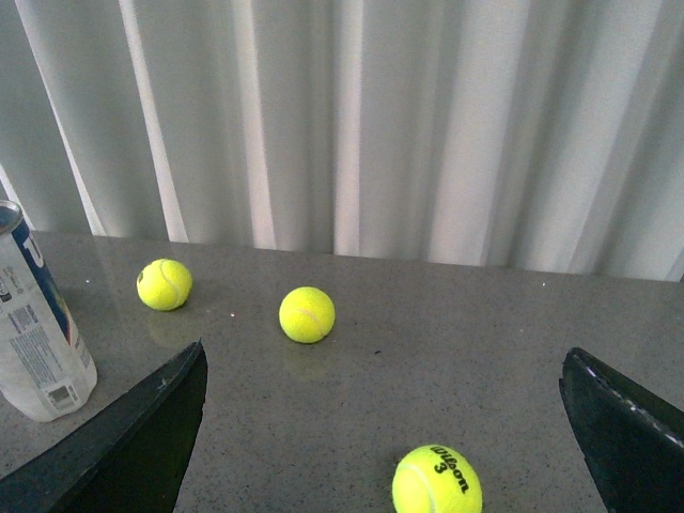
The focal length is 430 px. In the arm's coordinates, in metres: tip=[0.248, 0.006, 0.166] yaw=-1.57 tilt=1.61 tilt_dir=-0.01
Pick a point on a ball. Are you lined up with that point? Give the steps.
Ball: at (436, 482)
Going straight down, the gripper lands: below the picture
Gap right in the picture ≈ 0.057 m
Gap up in the picture ≈ 0.118 m
Picture right, in the arm's axes = (cos(yaw), sin(yaw)) = (cos(-1.57), sin(-1.57)) = (0.001, -1.000)
Picture up, in the arm's axes = (-sin(yaw), cos(yaw)) = (1.000, 0.001)
Move = gap right * picture right + gap up * picture up = 0.057 * (0.001, -1.000) + 0.118 * (1.000, 0.001) = (0.118, -0.057) m
New position = tip + move = (0.248, 0.006) + (0.118, -0.057) = (0.366, -0.051) m
Distance to move = sqrt(0.118^2 + (-0.057)^2) = 0.131 m
Lined up (within 0.02 m)? 0.131 >= 0.02, so no
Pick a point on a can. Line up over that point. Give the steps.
Can: at (37, 331)
Going straight down, the gripper lands: below the picture
Gap right in the picture ≈ -0.275 m
Gap up in the picture ≈ 0.218 m
Picture right, in the arm's axes = (cos(yaw), sin(yaw)) = (cos(-1.57), sin(-1.57)) = (0.001, -1.000)
Picture up, in the arm's axes = (-sin(yaw), cos(yaw)) = (1.000, 0.001)
Move = gap right * picture right + gap up * picture up = -0.275 * (0.001, -1.000) + 0.218 * (1.000, 0.001) = (0.218, 0.275) m
New position = tip + move = (0.248, 0.006) + (0.218, 0.275) = (0.466, 0.281) m
Distance to move = sqrt(0.218^2 + 0.275^2) = 0.351 m
Already lined up (within 0.02 m)? 0.351 >= 0.02, so no
